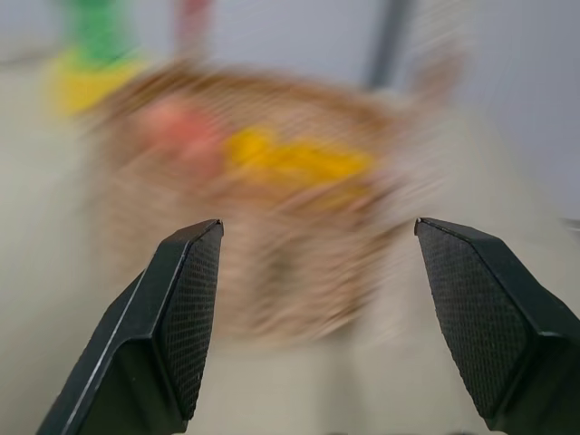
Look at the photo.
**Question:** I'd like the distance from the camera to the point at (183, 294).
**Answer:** 6.9 cm.

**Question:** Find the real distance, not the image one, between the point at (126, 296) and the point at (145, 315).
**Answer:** 0.7 cm.

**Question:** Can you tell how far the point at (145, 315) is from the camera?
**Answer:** 6.0 cm.

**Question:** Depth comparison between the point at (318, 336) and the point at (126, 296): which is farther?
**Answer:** The point at (318, 336).

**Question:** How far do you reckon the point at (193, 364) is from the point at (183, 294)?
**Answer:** 1.6 cm.

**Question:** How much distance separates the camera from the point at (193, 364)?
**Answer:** 7.3 cm.

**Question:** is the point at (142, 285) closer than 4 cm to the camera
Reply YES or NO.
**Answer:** NO.

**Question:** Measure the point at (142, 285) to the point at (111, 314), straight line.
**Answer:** 0.7 cm.

